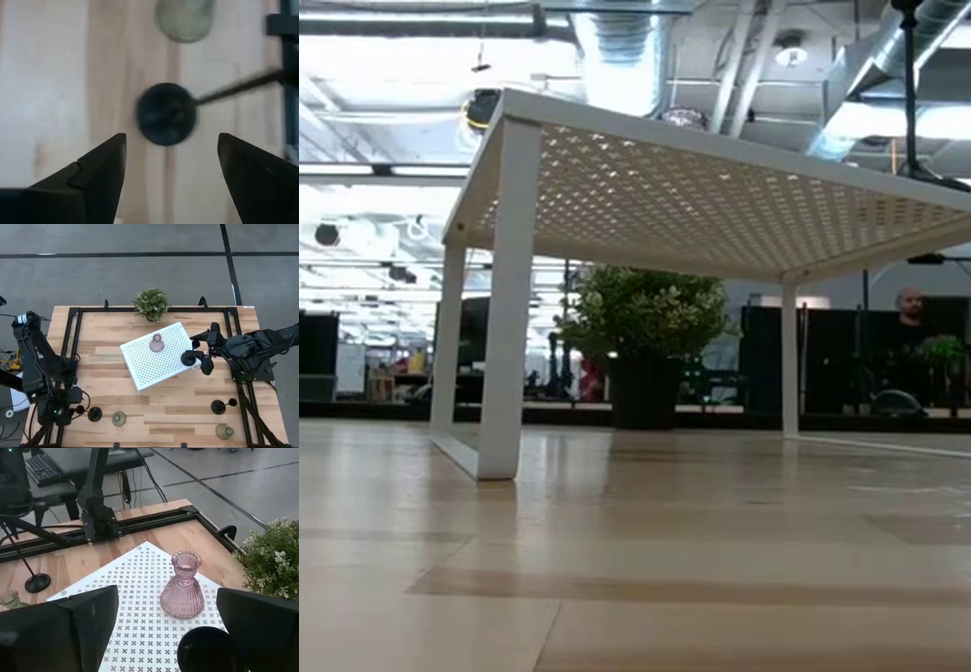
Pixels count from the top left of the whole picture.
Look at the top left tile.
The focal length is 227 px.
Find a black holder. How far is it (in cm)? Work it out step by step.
Pixel: (166, 114)
Edge pixels: (166, 83), (166, 145)
Span in pixels = 145 − 83 = 62 px
Physical span ≈ 7.1 cm
Distance = focal length × physical span / span in pixels = 227 × 7.1 / 62 = 26.0 cm
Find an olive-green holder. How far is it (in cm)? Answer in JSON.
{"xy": [186, 15], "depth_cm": 24.5}
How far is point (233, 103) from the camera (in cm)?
28.0
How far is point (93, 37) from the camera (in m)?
0.26
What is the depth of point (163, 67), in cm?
26.8
